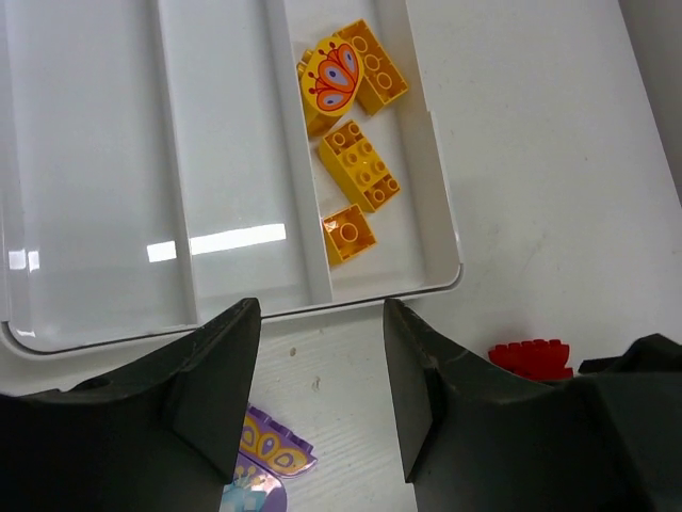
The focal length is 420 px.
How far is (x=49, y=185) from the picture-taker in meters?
0.23

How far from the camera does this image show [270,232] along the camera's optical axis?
0.28 metres

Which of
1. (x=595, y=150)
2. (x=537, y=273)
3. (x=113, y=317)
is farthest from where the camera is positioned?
(x=595, y=150)

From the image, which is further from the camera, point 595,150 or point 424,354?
point 595,150

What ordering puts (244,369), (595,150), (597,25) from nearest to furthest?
1. (244,369)
2. (595,150)
3. (597,25)

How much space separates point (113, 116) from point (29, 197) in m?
0.07

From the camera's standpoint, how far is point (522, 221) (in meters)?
0.40

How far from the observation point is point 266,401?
263mm

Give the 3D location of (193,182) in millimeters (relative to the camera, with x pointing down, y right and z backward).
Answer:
(-49, -94, -260)

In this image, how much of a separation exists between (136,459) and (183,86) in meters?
0.26

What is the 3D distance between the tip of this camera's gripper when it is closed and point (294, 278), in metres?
0.13

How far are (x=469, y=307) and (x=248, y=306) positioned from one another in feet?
0.84

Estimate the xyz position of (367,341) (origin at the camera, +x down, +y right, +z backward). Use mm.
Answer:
(58, 17, -302)

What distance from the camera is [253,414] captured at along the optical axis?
23.0 centimetres

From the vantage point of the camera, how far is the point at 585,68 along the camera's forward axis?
0.49m

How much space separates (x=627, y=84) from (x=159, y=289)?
2.004 feet

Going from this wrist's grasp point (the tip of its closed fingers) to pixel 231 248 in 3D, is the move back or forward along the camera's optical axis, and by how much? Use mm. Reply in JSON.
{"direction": "forward", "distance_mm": 115}

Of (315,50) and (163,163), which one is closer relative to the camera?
(163,163)

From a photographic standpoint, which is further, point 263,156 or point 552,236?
point 552,236

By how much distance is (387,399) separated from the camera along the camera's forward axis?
30.1 centimetres

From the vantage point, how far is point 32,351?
0.18m

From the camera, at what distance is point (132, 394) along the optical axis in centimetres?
6.6

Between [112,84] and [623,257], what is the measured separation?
0.52m

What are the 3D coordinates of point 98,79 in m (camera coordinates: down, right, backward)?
(-0.108, -0.145, -0.244)

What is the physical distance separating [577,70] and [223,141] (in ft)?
1.44

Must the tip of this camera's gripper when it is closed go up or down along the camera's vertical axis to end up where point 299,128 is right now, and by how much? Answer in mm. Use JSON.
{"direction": "up", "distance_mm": 103}

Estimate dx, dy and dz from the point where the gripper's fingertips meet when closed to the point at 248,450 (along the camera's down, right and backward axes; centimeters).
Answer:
(8.6, -4.5, -7.5)
